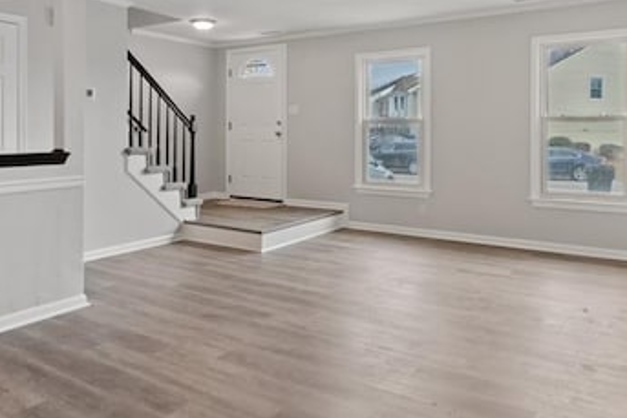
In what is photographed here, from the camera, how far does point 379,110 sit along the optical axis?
6888 millimetres

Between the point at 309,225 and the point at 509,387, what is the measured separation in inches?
155

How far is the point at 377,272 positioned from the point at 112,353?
8.31 feet

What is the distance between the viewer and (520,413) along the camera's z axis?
2.63 m

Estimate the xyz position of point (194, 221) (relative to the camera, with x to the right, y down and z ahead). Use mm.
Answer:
(-1385, 122, 6339)

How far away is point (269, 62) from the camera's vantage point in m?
7.69

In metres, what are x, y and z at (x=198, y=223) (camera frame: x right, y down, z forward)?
(-1.33, 0.14, 6.29)

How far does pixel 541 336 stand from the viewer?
357 centimetres

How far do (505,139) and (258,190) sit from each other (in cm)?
359

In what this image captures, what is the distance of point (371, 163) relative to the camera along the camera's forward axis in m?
7.05

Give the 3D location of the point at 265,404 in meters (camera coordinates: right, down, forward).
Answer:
(-0.23, 0.89, 2.68)

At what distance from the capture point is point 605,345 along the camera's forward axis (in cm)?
344

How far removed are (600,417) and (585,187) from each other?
12.0ft

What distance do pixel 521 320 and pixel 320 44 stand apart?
182 inches

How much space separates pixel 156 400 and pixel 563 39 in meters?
5.13

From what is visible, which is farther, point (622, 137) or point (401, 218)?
point (401, 218)

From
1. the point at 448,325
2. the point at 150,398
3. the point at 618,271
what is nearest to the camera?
the point at 150,398

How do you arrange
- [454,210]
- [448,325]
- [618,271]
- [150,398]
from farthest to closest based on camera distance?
[454,210], [618,271], [448,325], [150,398]

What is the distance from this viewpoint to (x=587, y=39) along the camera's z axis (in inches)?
215

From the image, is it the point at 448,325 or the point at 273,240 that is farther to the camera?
the point at 273,240

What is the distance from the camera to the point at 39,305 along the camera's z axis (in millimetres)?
3785

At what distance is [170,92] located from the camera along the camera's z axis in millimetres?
7532

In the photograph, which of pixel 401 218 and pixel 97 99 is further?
pixel 401 218
